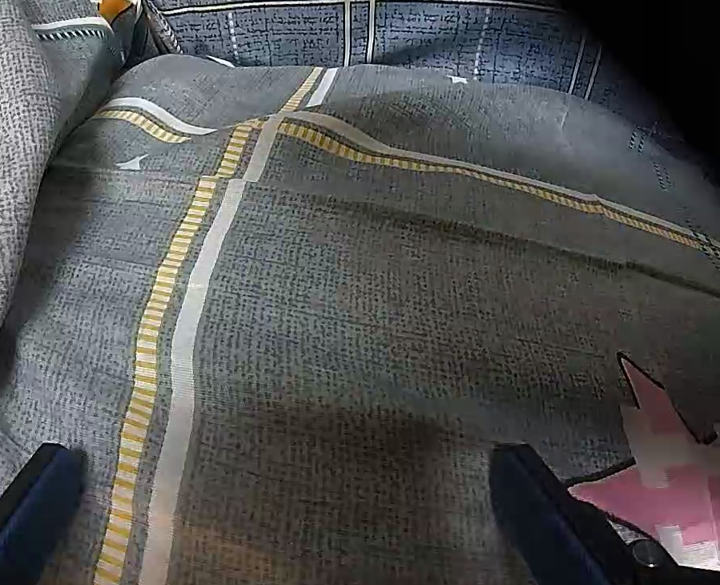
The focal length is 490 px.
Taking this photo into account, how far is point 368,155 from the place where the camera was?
0.24 metres

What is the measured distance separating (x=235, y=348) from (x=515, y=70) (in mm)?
304

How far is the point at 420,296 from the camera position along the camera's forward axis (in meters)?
0.18

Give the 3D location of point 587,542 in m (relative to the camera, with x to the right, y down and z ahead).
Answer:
(0.044, 0.045, 0.076)

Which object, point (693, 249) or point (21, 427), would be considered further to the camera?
point (693, 249)

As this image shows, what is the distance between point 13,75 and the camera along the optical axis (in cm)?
14.7

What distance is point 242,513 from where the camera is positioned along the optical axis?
118 mm

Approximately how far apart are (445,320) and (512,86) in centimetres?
25.1

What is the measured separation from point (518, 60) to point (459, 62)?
0.05 m

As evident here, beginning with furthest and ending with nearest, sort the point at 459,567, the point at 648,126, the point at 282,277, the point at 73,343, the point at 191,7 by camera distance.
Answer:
the point at 648,126, the point at 191,7, the point at 282,277, the point at 73,343, the point at 459,567

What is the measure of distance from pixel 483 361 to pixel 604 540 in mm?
89

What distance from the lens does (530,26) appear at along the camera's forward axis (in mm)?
310

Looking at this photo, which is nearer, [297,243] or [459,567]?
[459,567]

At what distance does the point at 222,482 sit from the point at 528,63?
1.138 feet

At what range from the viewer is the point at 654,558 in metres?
0.07

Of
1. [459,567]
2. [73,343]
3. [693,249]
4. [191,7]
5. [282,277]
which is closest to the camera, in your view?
[459,567]

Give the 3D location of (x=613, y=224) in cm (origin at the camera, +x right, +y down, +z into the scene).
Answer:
(13.5, -3.6, 23.4)

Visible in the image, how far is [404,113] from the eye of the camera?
28.1cm

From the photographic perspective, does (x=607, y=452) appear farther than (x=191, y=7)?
No

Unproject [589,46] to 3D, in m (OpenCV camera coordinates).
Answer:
(0.183, -0.186, 0.316)

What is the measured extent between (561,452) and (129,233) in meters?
0.18

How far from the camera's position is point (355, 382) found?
5.88 inches

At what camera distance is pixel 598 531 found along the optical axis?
0.08 meters
